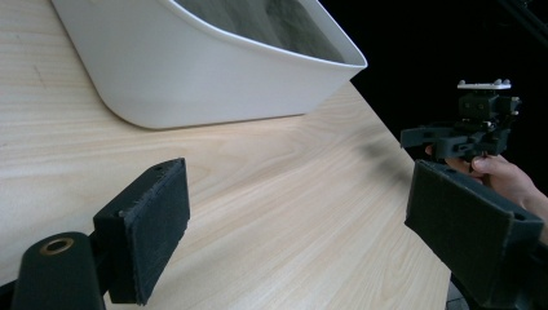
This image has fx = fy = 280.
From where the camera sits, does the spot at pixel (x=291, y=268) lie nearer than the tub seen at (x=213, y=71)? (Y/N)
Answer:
N
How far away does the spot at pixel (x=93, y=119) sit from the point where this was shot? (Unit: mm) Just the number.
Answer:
182
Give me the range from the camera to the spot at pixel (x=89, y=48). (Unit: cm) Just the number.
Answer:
17.9
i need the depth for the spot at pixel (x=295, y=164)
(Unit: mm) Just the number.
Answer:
294
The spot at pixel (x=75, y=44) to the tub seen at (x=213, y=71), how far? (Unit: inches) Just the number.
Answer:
4.3
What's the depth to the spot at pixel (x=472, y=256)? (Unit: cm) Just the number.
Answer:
7.1
